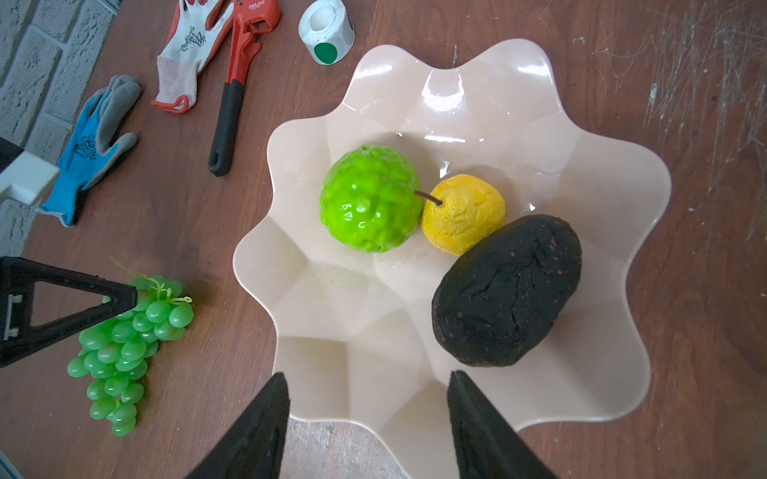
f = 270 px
To drag the dark avocado toward the middle of the image, which side of it do you hold, right or left?
left
If the dark avocado got shoved toward the bumpy lime-green ball, would it move to the right from the camera's view?
no
A graduated filter darkens the photo progressively toward its bottom edge. Which of the bumpy lime-green ball or the dark avocado gets darkened more?
the dark avocado
If rows were numbered upward starting from the bottom edge, which of the bumpy lime-green ball or the dark avocado would be in a higher-numbered row?
the bumpy lime-green ball
